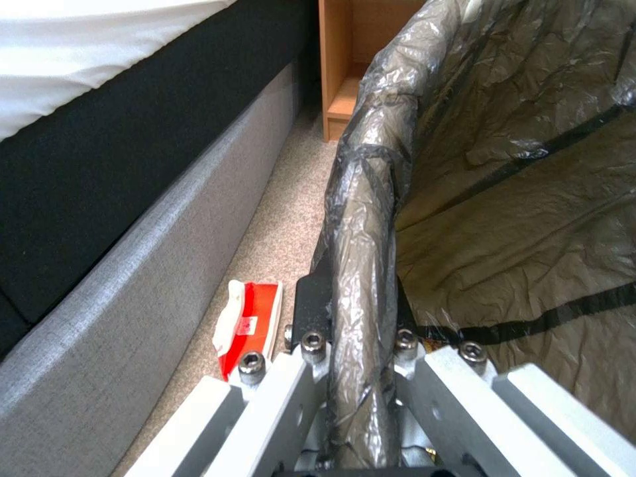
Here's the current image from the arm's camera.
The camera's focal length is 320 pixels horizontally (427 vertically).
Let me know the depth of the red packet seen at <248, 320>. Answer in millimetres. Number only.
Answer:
564
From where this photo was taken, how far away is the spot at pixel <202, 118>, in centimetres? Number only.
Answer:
54.3
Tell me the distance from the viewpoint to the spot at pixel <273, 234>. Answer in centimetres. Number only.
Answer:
69.6
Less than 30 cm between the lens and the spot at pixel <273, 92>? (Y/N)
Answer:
N
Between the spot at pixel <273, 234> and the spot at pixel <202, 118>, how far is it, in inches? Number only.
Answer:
9.2
